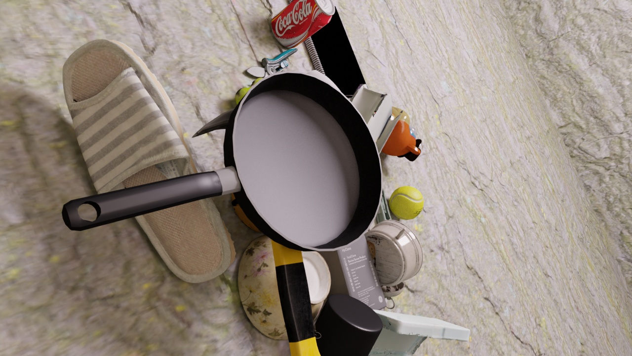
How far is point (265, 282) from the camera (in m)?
0.567
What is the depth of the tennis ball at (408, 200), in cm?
87.4
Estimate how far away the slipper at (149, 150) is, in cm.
46.8
